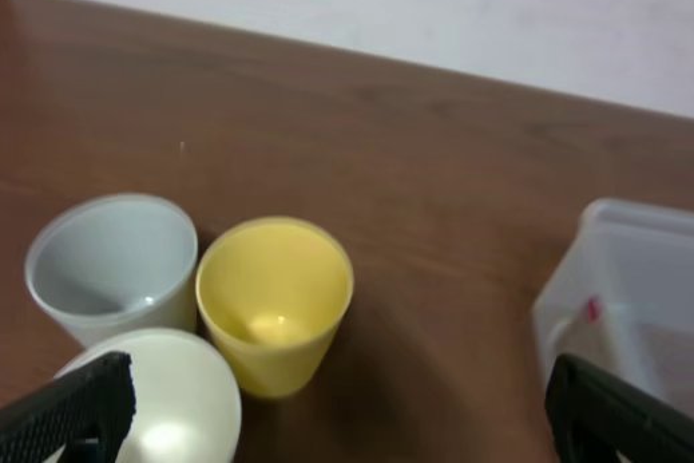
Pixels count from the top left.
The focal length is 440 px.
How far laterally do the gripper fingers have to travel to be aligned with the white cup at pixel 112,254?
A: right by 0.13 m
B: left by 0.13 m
B
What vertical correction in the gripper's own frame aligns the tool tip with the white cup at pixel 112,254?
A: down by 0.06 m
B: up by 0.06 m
A
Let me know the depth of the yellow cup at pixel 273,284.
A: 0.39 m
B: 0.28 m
B
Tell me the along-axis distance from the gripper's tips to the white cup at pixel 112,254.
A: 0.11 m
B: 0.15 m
B
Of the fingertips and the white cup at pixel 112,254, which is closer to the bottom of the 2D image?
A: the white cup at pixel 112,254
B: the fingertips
B
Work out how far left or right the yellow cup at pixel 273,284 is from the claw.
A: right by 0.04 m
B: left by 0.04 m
B
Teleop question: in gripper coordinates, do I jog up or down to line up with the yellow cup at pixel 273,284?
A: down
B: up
A
